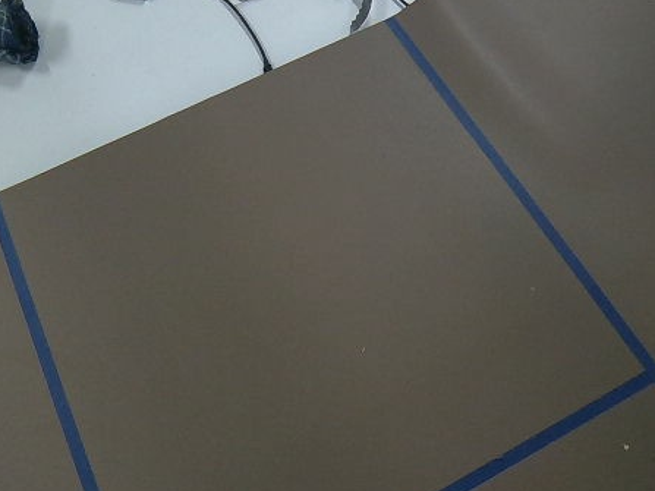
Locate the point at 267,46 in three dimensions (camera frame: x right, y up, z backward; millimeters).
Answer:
(-70, 231, -795)

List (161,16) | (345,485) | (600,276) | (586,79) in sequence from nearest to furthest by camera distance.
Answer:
(345,485) < (600,276) < (586,79) < (161,16)

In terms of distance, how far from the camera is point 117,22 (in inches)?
32.54

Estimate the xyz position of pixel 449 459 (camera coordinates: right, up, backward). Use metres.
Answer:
(0.088, -0.154, -0.486)

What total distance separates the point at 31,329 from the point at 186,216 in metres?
0.153

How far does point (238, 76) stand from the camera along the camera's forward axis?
2.556ft

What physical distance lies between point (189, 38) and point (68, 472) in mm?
512

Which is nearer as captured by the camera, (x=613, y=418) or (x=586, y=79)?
(x=613, y=418)

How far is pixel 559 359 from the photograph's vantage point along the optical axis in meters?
0.511

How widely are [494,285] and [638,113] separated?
21.4 centimetres

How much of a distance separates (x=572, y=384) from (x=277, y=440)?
223mm

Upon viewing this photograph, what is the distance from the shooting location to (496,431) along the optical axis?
0.492 m

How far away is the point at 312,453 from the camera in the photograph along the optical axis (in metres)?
0.494

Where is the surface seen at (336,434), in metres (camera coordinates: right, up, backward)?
(0.007, -0.139, -0.499)

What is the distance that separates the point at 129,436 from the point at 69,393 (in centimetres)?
6.1

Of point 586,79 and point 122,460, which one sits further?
point 586,79

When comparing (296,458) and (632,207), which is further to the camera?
(632,207)

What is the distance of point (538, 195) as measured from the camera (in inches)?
22.50

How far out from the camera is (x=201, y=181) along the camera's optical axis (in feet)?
1.969

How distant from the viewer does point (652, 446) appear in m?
0.479

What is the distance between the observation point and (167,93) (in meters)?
0.776

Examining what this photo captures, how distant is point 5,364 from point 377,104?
382mm

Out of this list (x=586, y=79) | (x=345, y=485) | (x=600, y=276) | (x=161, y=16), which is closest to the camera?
(x=345, y=485)
